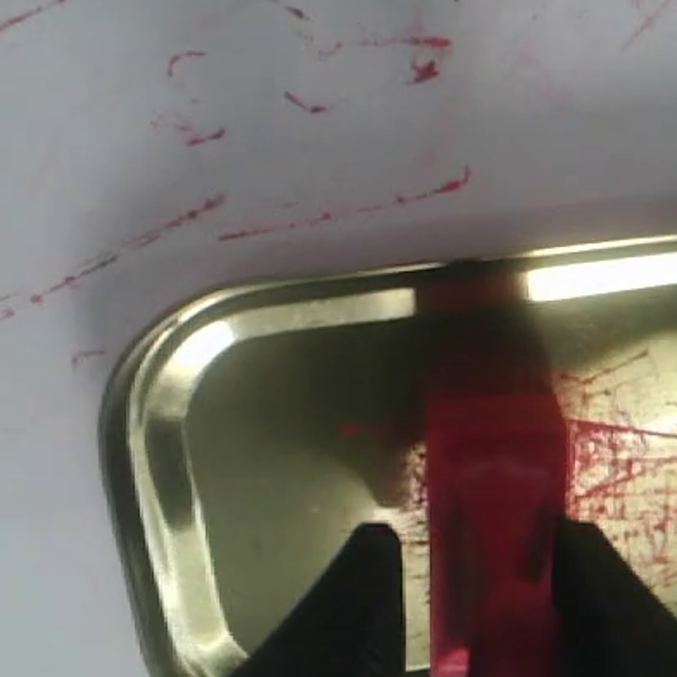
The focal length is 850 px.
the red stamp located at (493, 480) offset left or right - right by 0.2 centimeters
